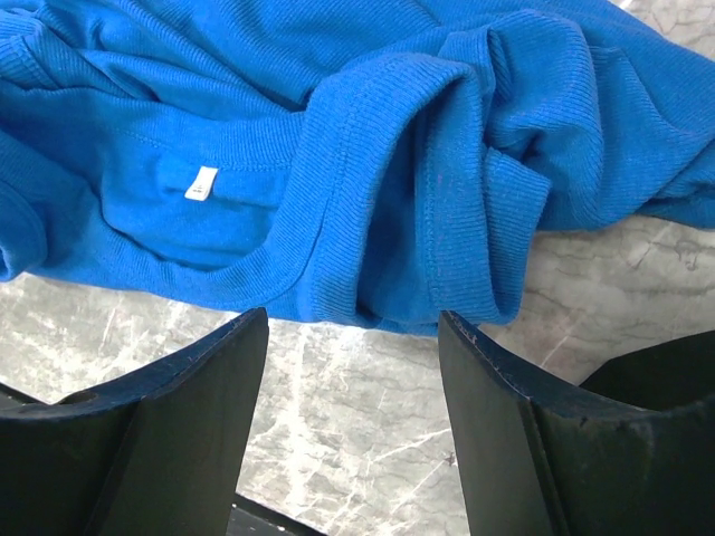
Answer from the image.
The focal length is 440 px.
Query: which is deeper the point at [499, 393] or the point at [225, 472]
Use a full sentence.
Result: In this photo, of the point at [499, 393] and the point at [225, 472], the more distant one is the point at [225, 472].
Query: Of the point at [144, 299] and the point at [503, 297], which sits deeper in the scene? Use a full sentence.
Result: As for the point at [144, 299] and the point at [503, 297], the farther away is the point at [144, 299].
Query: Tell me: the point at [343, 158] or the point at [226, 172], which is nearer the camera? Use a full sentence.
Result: Comparing the point at [343, 158] and the point at [226, 172], the smaller distance from the camera belongs to the point at [343, 158].
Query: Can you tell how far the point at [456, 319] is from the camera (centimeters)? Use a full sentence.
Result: The distance between the lens and the point at [456, 319] is 13.1 cm.
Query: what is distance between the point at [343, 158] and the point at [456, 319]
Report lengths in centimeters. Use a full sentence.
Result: The 3D distance between the point at [343, 158] and the point at [456, 319] comes to 6.7 cm.
